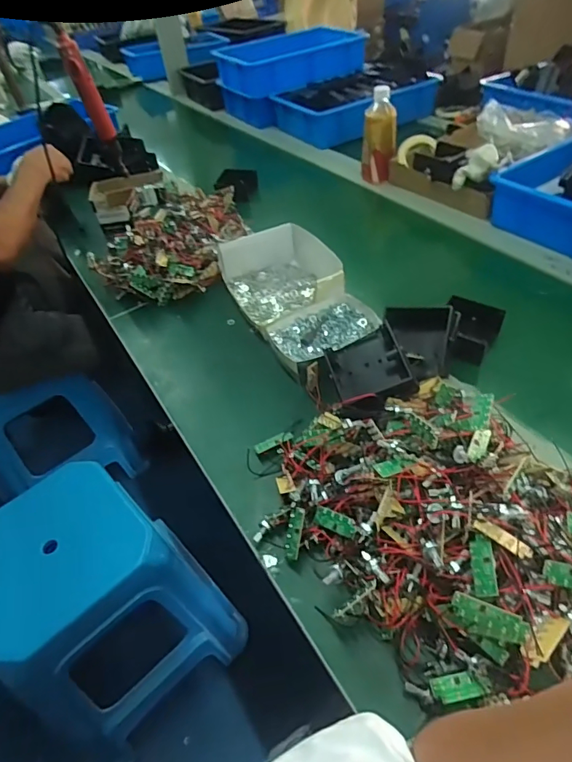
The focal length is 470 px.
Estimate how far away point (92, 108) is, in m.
0.887
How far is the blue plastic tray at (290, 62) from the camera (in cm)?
146.6
